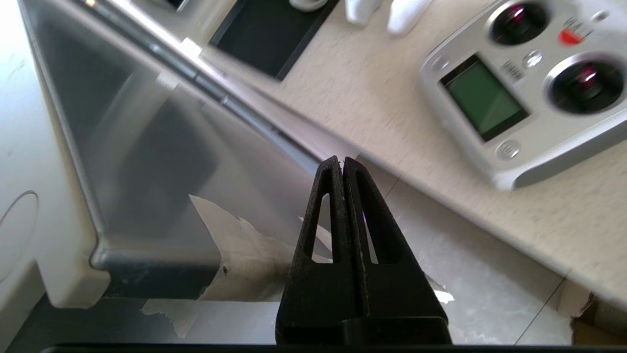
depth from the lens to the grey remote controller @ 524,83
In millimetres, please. 280 millimetres.
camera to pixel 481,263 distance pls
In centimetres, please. 99.2 centimetres.
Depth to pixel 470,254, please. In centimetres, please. 101.8 centimetres.
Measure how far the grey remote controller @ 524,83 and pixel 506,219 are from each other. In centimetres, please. 12.6 centimetres.
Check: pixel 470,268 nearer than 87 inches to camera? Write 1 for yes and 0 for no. 1
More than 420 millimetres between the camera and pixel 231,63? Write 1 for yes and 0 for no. 1
